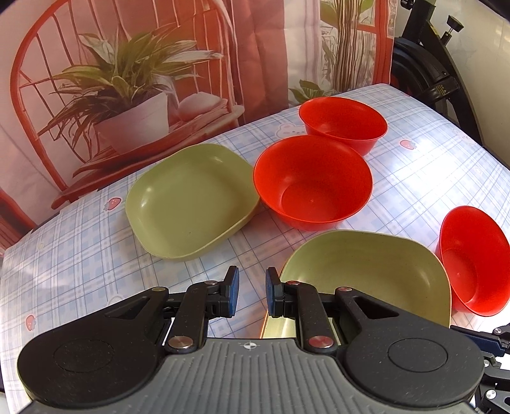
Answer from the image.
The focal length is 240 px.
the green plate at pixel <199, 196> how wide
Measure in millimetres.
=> The green plate at pixel <199, 196>: about 143 mm.
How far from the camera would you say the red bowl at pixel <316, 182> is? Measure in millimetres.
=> Its depth is about 258 mm.
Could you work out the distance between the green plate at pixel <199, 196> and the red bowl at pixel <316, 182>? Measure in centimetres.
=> My estimate is 13 cm.
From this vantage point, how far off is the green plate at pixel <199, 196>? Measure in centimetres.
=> About 27 cm from the camera.
